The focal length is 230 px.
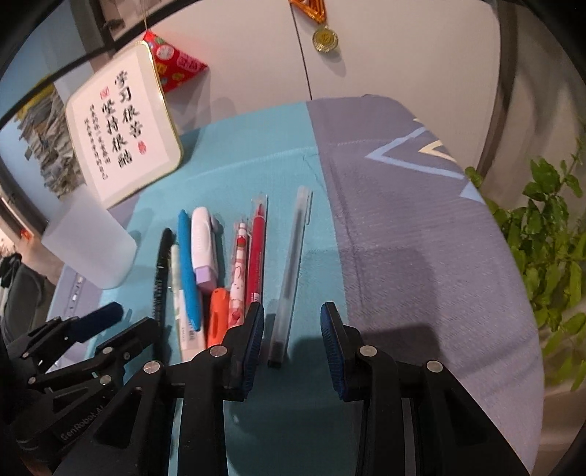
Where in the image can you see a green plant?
[549, 234]

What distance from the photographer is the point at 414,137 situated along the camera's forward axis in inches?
8.63

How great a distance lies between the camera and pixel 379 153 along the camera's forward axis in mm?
212

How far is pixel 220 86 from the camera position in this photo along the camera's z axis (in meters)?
0.444

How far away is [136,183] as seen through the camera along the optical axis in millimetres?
276

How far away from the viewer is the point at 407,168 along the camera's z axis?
191mm

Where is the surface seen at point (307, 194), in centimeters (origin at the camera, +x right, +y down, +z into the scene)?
(1.4, -5.0, 19.6)

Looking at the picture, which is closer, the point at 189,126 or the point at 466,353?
the point at 466,353

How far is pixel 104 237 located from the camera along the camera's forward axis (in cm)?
16.1

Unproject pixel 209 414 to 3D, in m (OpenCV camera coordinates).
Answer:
(-0.022, 0.045, 0.047)

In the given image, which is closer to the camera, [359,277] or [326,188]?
[359,277]

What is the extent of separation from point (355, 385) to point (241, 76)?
611mm

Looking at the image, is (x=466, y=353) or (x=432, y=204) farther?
(x=432, y=204)

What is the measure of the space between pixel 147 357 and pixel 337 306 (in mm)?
149

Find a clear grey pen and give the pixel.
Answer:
(290, 271)

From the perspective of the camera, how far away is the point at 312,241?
0.546 ft

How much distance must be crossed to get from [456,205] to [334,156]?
0.434ft

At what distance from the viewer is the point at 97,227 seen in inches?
5.98

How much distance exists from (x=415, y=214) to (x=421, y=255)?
4.0cm
